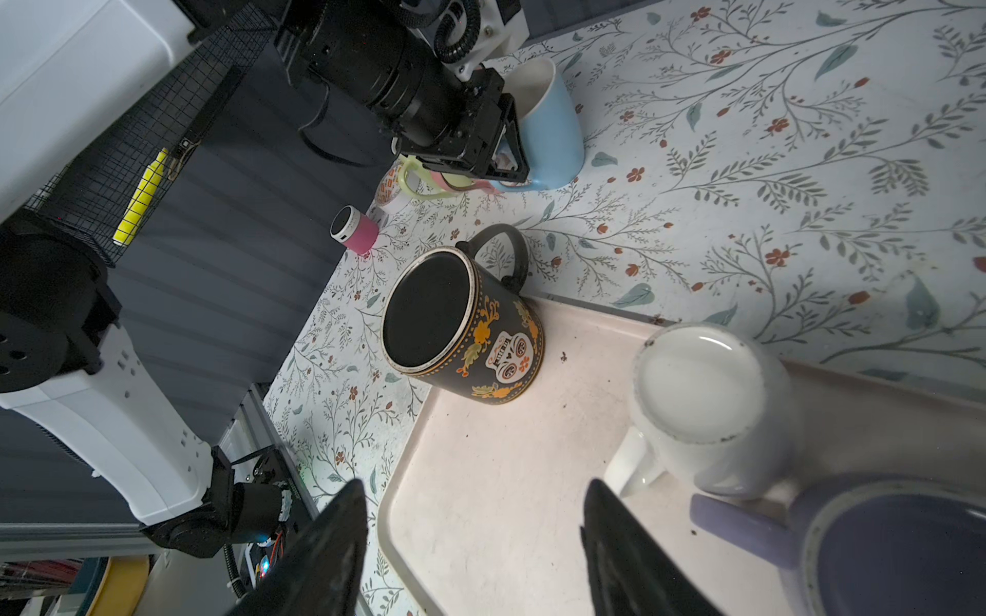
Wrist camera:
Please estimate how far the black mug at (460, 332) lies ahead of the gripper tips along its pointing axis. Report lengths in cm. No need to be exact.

14

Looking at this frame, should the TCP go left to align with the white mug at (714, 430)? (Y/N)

N

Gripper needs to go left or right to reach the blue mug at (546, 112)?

right

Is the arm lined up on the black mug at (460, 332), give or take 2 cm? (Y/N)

N

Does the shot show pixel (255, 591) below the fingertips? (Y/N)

Y

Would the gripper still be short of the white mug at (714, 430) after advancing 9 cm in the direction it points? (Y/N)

N

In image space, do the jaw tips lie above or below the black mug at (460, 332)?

below

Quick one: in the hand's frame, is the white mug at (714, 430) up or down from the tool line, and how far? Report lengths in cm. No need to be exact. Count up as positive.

-2

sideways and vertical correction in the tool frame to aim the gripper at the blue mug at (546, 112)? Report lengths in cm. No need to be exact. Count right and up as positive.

[7, 9]

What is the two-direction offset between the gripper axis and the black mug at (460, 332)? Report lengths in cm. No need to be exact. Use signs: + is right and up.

[-1, -4]

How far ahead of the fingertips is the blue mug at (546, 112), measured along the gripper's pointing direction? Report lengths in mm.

290

